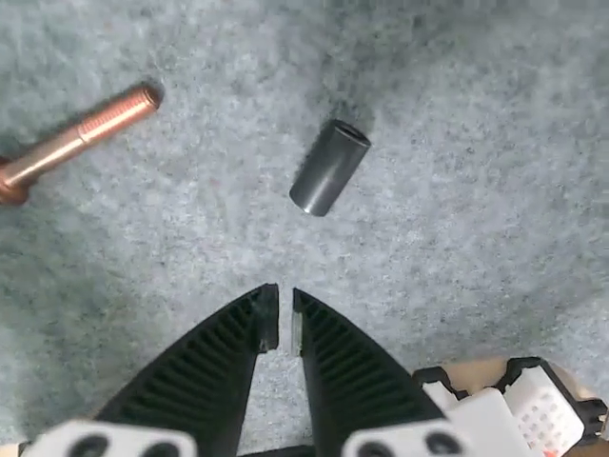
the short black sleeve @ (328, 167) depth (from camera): 16.0 centimeters.
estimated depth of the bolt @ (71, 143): 15.6 centimeters.
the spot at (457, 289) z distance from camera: 21.0 centimeters.
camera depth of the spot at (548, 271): 20.8 centimeters.
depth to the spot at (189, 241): 18.9 centimeters.
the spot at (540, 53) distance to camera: 15.8 centimeters.
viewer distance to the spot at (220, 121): 16.5 centimeters.
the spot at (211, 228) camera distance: 18.6 centimeters.
